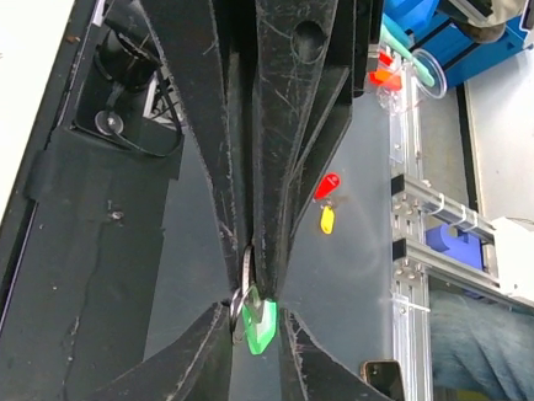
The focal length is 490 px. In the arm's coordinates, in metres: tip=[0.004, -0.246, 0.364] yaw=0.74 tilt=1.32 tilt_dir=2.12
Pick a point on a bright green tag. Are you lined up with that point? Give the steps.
Bright green tag: pixel (260, 333)
Where the gripper would land, going straight down: (250, 315)
Gap right in the image ≈ 0.008 m
Gap up in the image ≈ -0.005 m
Image right, in the arm's axes = (cos(yaw), sin(yaw)) = (cos(0.74), sin(0.74)) = (0.738, 0.674)
Image up, in the arm's axes = (-sin(yaw), cos(yaw)) = (-0.674, 0.738)
Move = gap right × image right + gap up × image up = 0.008 × (0.738, 0.674) + (-0.005) × (-0.674, 0.738) = (0.009, 0.002) m
New position = tip + move = (0.004, -0.246) + (0.009, 0.002) = (0.013, -0.244) m
Length of the move = √(0.009² + 0.002²) = 0.009 m
Lined up (within 0.02 m)? 0.009 < 0.02, so yes
